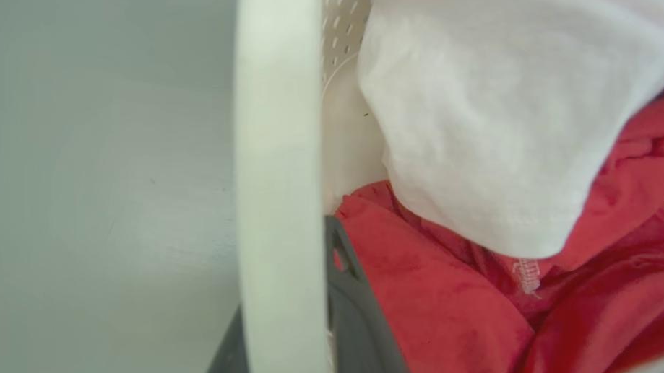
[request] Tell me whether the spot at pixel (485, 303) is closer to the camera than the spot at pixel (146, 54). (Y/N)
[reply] Y.
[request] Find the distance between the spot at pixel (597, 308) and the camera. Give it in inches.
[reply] Around 4.8 inches.
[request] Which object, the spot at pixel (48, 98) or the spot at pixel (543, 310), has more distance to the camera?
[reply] The spot at pixel (48, 98).
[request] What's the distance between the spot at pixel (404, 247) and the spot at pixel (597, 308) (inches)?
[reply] Around 2.7 inches.
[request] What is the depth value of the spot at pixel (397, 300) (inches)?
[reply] Around 4.8 inches.
